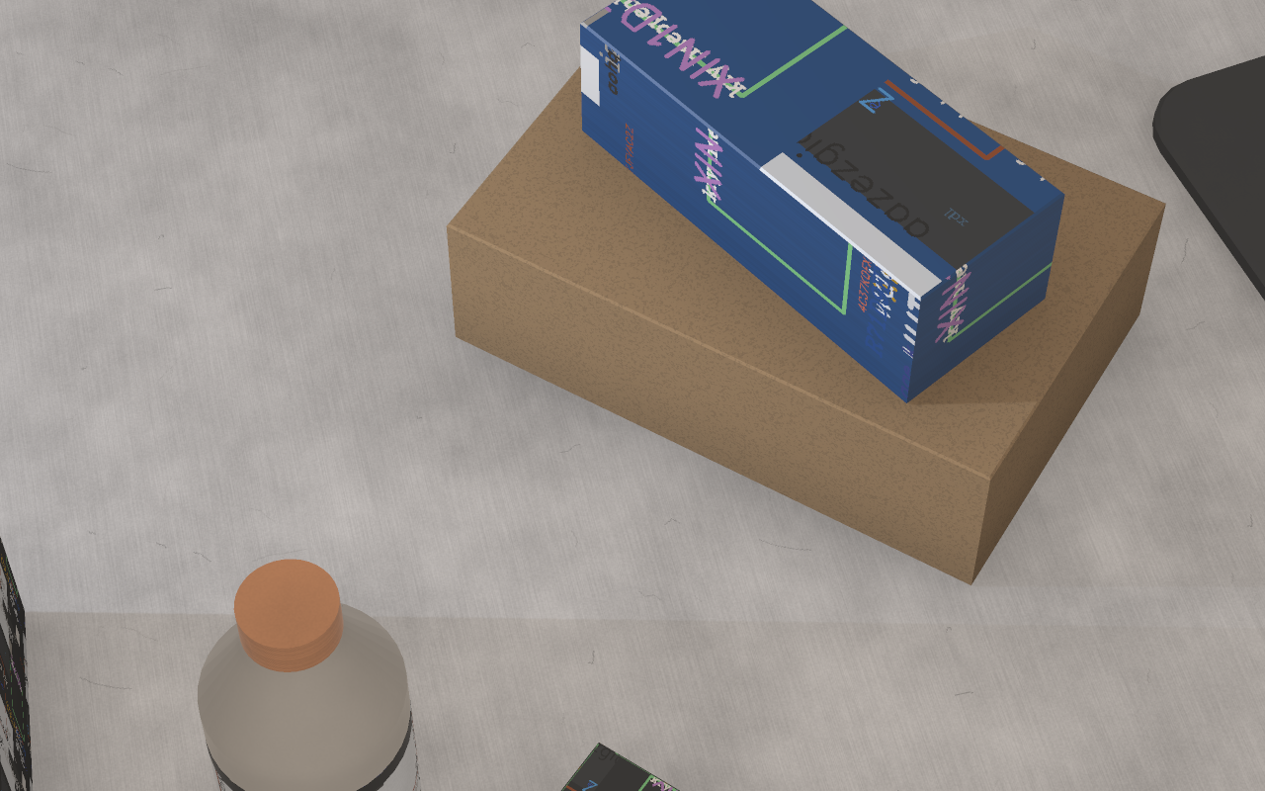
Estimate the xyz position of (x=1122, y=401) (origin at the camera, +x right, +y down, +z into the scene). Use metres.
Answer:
(0.180, 0.002, 1.016)

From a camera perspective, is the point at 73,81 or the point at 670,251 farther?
the point at 73,81

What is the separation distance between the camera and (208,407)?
3.326 ft

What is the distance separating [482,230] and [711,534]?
13.5 centimetres

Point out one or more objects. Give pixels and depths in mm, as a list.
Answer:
- box (824, 175): 919 mm

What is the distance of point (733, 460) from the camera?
39.00 inches

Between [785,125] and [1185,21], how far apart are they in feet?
0.896

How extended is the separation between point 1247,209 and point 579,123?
0.262m

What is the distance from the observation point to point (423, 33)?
1128 millimetres

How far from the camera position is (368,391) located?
1018 mm

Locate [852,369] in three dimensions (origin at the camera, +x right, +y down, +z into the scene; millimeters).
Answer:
(75, -9, 942)

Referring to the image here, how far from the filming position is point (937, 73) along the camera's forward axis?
111.5 cm

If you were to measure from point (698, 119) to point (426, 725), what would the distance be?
0.225 meters

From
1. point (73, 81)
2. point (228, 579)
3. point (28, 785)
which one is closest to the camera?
point (28, 785)

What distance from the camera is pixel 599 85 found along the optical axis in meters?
0.977

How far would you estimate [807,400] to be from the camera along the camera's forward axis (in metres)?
0.939

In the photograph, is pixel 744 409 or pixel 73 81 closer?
pixel 744 409

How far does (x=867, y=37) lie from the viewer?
3.697 feet
